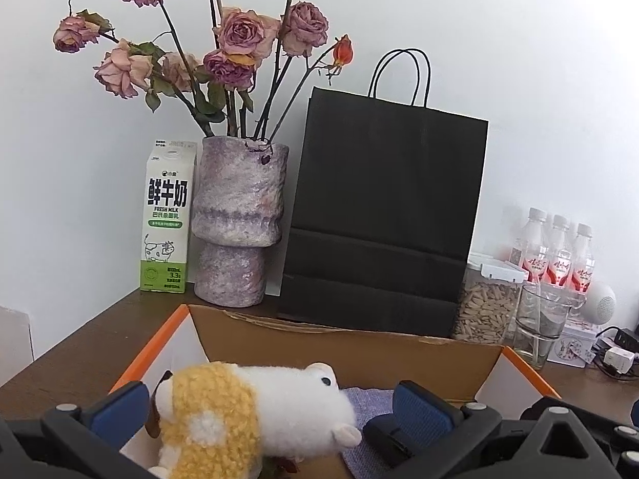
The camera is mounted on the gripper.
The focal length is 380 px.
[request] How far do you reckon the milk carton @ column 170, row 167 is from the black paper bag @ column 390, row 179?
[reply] About 0.312m
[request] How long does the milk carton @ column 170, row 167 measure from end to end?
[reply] About 0.232m
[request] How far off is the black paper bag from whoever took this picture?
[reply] About 0.483m
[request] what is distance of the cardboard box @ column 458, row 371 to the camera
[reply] About 0.353m
